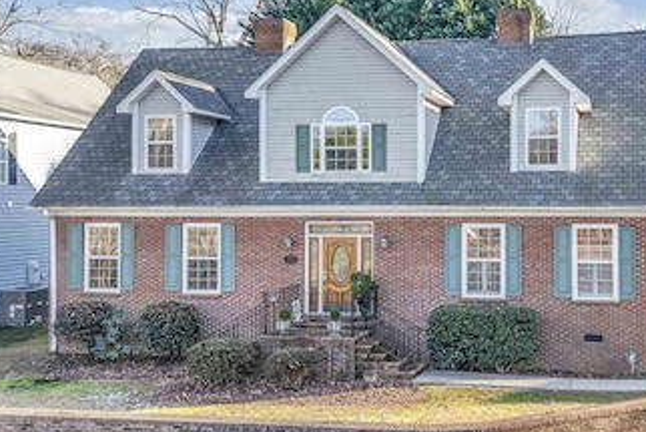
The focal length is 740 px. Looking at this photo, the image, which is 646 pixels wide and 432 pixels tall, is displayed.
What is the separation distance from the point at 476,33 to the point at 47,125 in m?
16.0

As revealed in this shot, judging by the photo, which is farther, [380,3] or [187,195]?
[380,3]

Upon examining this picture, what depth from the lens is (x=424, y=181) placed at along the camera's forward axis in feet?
52.4

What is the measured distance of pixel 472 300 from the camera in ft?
50.5

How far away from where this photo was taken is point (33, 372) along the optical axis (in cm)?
1700

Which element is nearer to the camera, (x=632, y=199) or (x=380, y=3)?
(x=632, y=199)

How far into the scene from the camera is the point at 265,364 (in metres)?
14.7

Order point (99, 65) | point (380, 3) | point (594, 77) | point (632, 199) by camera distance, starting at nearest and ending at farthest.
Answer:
point (632, 199) → point (594, 77) → point (380, 3) → point (99, 65)

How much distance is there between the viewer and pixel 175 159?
18.0 metres

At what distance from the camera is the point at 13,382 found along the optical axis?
1623 cm

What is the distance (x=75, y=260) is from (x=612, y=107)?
1293cm

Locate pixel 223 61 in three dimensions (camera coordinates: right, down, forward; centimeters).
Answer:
(-258, -416, 2037)

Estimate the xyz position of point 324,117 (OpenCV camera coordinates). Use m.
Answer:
(0.06, -2.20, 16.60)

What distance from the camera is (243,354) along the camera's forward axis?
14.7 meters

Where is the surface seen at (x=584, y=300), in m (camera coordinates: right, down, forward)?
(5.35, 1.74, 14.49)

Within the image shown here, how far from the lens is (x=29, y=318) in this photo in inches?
906

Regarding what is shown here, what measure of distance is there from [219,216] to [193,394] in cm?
434

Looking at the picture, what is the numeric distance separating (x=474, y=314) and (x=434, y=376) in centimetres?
148

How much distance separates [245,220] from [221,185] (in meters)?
1.04

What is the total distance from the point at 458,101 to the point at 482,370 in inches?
254

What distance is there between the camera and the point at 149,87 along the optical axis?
1782cm

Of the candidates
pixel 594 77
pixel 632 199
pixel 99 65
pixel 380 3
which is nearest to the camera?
pixel 632 199
